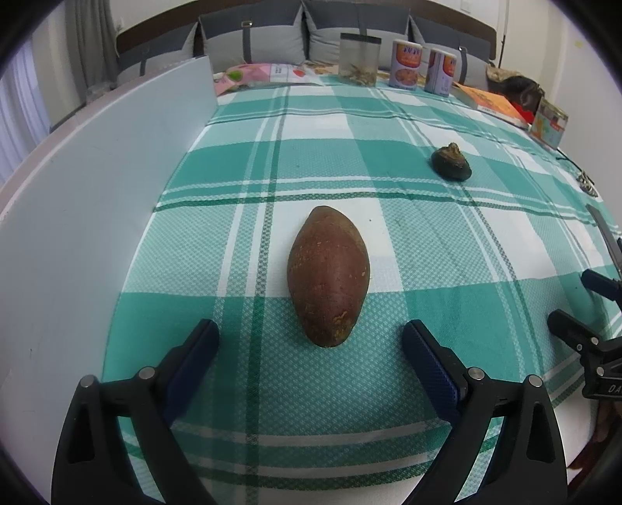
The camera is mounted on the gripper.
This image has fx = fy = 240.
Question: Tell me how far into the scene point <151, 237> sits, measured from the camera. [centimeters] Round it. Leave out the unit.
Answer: 15

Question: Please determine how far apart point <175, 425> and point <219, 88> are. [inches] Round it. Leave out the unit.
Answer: 20

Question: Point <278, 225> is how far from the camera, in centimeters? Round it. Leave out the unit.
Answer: 16

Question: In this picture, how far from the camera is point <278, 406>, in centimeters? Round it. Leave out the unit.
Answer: 9

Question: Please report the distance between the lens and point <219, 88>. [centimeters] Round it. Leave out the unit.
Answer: 36

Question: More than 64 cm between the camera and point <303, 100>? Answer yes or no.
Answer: No

